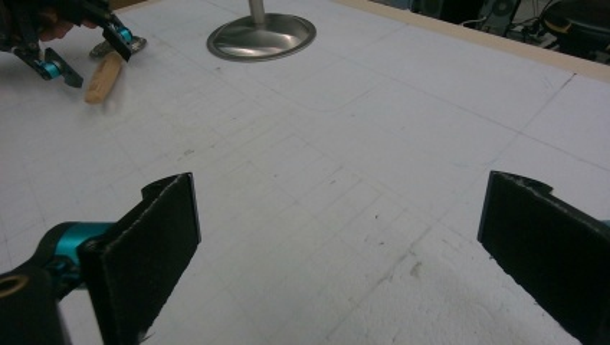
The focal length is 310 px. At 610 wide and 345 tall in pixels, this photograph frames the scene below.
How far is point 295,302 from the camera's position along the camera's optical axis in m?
0.175

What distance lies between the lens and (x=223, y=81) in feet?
1.145

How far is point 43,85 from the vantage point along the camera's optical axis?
0.368m

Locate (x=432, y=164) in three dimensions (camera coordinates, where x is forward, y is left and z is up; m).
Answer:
(0.240, -0.098, 0.006)

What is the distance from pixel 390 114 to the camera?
0.287 metres

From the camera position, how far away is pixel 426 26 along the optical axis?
1.362 ft

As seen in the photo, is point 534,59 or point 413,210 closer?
point 413,210

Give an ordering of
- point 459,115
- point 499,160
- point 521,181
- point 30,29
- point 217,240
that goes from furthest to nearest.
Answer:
point 30,29 > point 459,115 > point 499,160 > point 217,240 > point 521,181

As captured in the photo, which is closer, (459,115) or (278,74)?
(459,115)

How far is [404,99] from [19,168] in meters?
0.350

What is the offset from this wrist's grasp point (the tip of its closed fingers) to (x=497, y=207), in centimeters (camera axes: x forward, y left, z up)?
(-2.9, -4.3, -0.3)

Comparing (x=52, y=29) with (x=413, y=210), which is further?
(x=52, y=29)

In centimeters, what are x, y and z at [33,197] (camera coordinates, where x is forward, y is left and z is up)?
(24.3, 21.2, -2.0)

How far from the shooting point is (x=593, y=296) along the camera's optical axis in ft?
0.204

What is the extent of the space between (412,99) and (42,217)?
0.322 metres

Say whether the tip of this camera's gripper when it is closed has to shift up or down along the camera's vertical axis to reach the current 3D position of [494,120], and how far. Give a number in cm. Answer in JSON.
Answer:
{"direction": "up", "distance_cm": 5.2}

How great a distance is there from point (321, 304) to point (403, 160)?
0.423 feet

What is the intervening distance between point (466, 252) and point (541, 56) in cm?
28.7

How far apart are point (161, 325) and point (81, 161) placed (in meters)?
0.178

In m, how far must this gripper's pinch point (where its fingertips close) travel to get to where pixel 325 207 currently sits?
0.108

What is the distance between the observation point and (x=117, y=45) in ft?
1.183

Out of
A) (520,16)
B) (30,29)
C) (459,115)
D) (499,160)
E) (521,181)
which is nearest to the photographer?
(521,181)

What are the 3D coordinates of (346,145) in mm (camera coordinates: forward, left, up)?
(261, -34, 22)

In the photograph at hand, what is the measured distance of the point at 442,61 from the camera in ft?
1.140

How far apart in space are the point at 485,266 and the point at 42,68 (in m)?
0.428

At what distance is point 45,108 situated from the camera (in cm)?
33.3

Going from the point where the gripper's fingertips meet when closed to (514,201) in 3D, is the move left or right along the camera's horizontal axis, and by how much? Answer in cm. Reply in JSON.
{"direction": "right", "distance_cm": 4.4}
